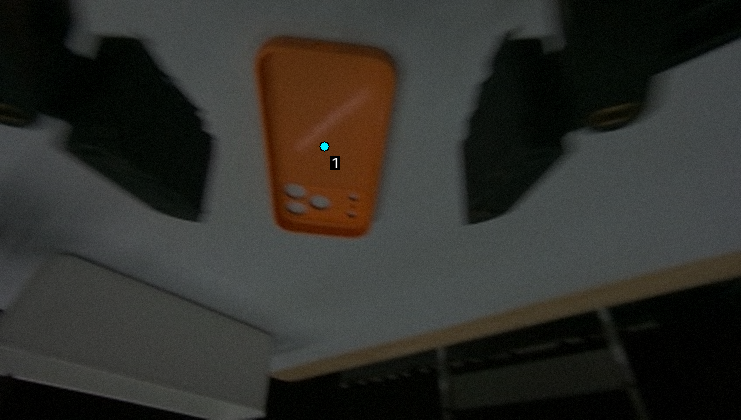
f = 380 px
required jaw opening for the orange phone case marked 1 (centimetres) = 7.7
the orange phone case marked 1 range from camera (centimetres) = 24.8
